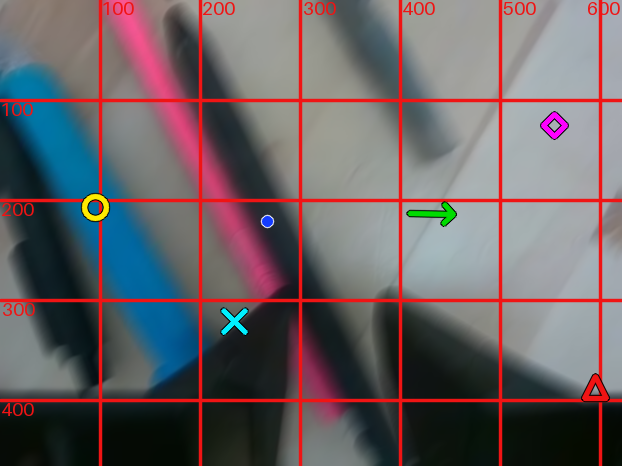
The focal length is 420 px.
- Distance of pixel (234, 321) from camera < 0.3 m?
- yes
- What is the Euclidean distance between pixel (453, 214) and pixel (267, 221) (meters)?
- About 0.054 m.
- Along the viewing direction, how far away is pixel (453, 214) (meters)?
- Somewhere near 0.123 m.
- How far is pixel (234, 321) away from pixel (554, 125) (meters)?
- Roughly 0.109 m.
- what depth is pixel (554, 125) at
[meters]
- It's about 0.126 m away.
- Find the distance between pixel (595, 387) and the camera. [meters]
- It's 0.125 m away.
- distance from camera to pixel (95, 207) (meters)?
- Depth: 0.105 m.
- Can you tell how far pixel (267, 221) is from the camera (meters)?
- About 0.112 m from the camera.
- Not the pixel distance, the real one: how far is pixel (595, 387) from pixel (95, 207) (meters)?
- Looks like 0.149 m.
